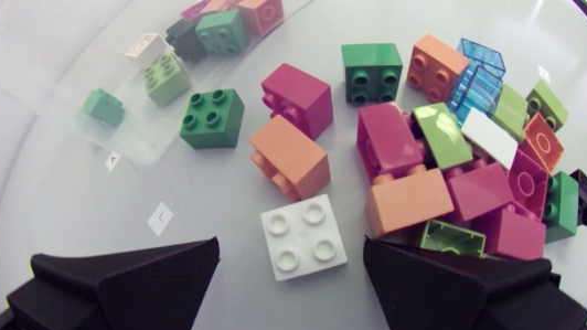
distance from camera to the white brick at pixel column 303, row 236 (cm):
10
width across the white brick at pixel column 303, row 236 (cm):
3
